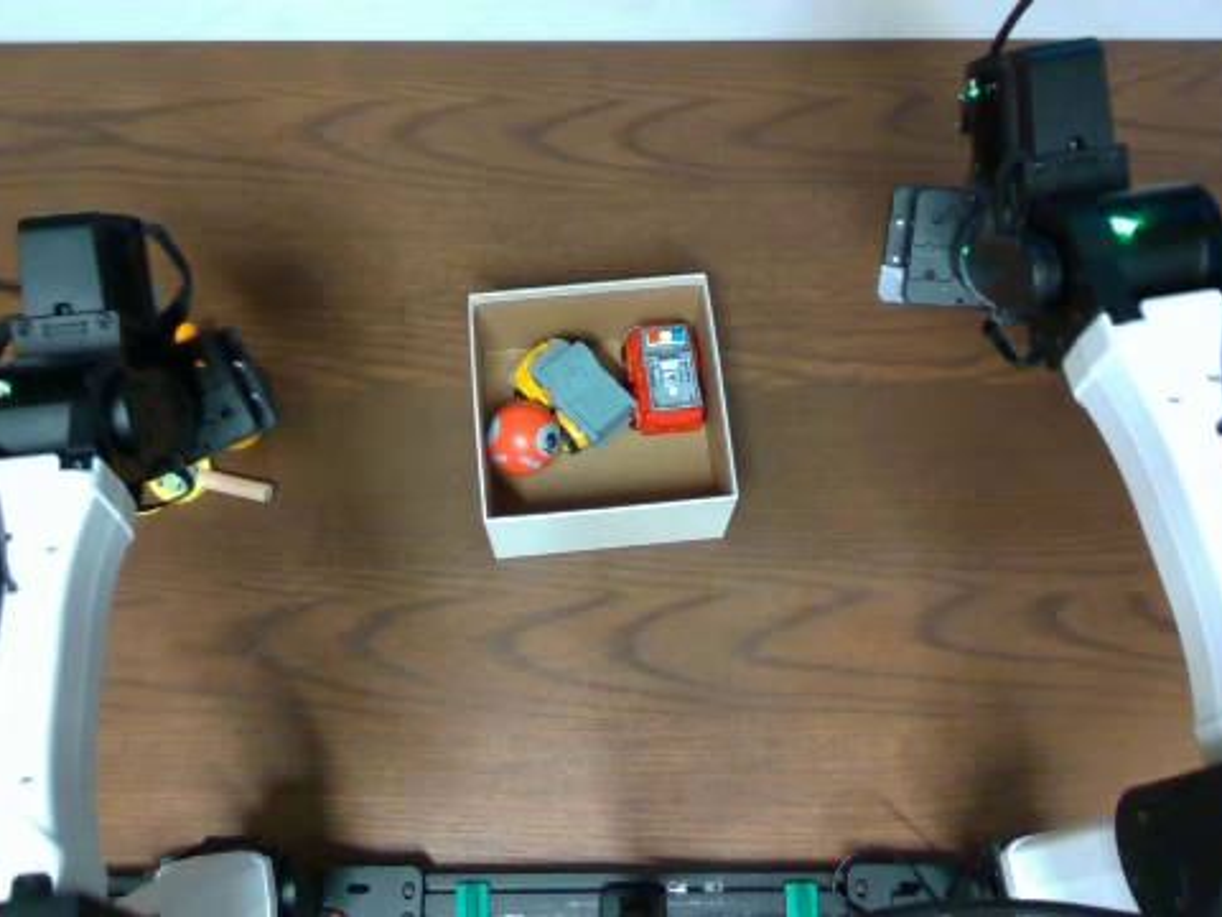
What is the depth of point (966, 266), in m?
0.63
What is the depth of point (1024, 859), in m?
0.66
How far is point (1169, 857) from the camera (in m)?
0.46
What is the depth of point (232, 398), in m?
0.68
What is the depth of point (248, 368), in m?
0.69
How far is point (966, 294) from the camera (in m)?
0.67
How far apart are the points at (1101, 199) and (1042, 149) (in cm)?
4.9
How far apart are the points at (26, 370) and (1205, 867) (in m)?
0.51
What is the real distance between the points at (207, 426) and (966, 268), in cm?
43.6
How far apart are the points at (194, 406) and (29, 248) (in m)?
0.14
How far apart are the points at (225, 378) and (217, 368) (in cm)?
0.7
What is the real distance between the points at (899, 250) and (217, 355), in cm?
40.6
